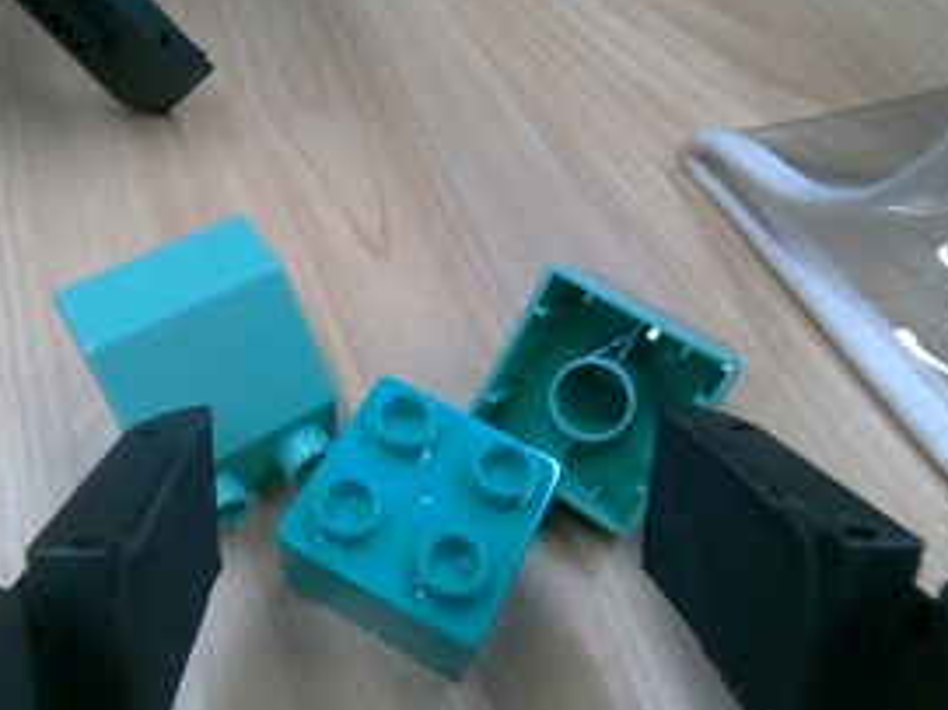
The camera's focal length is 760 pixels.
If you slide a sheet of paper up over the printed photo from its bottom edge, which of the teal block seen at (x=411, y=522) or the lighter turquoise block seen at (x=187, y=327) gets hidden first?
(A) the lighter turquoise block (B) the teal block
B
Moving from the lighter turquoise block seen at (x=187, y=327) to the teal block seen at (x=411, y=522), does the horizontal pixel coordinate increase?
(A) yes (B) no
A
